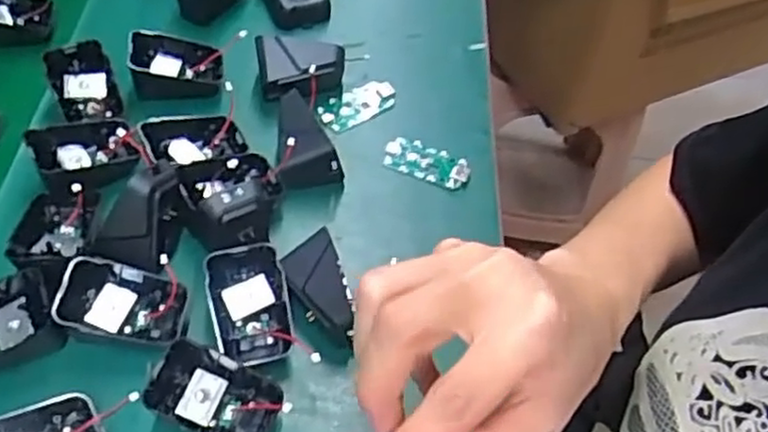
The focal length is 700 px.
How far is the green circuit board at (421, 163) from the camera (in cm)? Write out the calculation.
Edge pixels: (385, 147), (469, 178)
Physical size ≈ 6.7 cm
Apparent size = sqrt((469 - 385)^2 + (178 - 147)^2) = 90 px
Distance = focal length * physical size / apparent size = 700 * 6.7 / 90 = 52.1 cm
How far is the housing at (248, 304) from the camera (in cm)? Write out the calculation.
Edge pixels: (239, 246), (260, 364)
Physical size ≈ 7.2 cm
Apparent size = sqrt((260 - 239)^2 + (364 - 246)^2) = 120 px
Distance = focal length * physical size / apparent size = 700 * 7.2 / 120 = 42.0 cm
